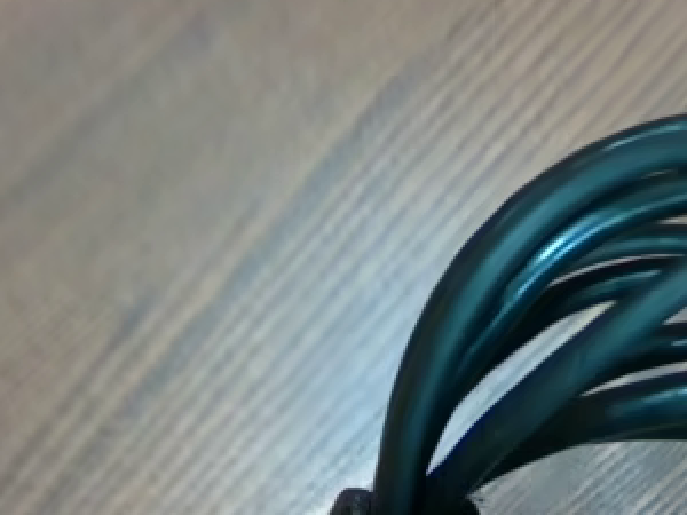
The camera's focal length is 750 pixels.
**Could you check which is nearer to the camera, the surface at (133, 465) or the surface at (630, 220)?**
The surface at (630, 220)

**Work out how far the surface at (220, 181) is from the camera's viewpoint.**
0.356 m

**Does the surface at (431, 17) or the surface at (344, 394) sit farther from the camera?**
The surface at (431, 17)

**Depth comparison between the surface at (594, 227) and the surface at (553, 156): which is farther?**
The surface at (553, 156)

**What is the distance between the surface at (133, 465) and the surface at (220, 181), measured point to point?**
0.131 m

